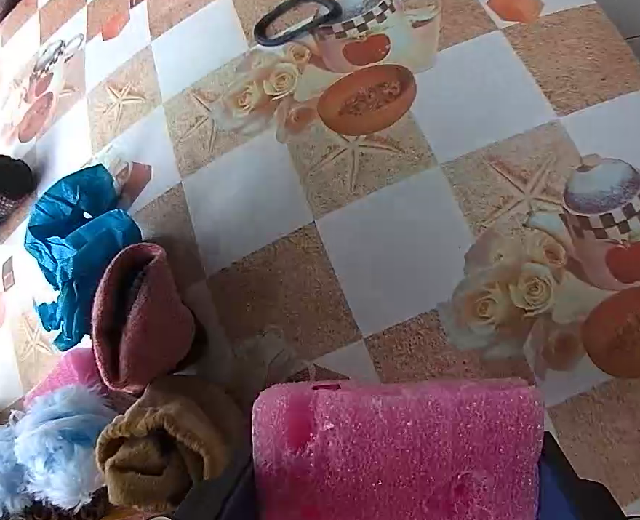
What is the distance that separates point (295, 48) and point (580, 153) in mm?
167

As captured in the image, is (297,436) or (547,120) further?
(547,120)

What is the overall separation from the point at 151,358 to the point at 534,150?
0.202 m

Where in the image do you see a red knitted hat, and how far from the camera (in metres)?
[140,320], 0.185 metres

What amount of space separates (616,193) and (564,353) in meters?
0.082

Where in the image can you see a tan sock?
(162, 451)

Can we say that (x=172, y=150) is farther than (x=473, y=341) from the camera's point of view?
Yes

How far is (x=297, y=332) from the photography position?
216 mm

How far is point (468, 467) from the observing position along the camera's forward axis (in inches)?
3.53

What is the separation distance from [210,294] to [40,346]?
0.160m

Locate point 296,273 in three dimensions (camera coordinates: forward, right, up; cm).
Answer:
(22.1, -1.2, -0.7)

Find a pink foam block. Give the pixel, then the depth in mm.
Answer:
(398, 473), 92 mm

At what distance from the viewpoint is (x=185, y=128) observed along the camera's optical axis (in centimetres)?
26.1

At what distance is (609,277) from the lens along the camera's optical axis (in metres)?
0.173

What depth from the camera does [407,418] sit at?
9.5 centimetres

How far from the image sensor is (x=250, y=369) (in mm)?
221

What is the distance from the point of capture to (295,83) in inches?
9.49

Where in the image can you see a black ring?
[297, 20]

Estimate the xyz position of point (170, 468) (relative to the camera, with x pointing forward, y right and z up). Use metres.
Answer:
(0.161, -0.064, -0.081)

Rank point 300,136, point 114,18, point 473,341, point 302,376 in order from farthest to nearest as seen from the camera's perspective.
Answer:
1. point 114,18
2. point 300,136
3. point 302,376
4. point 473,341

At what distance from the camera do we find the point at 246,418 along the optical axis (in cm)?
21.7
